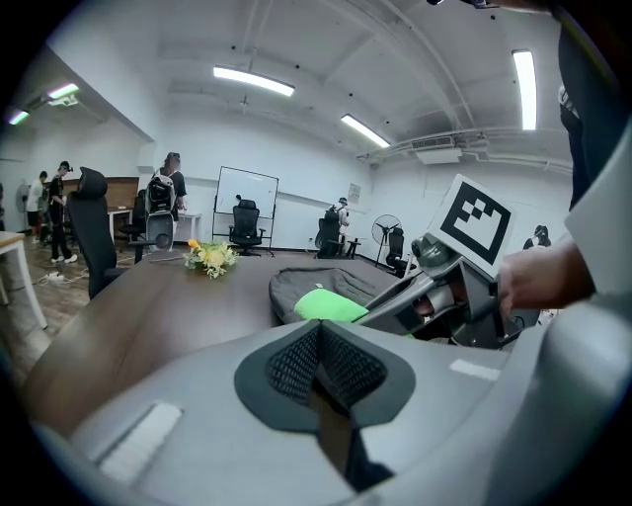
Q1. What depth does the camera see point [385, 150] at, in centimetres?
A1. approx. 315.6 centimetres

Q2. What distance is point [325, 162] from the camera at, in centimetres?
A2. approx. 356.1 centimetres

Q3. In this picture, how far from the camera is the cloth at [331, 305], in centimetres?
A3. approx. 16.2 centimetres

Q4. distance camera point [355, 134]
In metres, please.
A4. approx. 3.077 metres

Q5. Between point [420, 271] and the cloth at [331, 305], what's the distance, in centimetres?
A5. approx. 11.0 centimetres

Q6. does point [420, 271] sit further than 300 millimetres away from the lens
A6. no

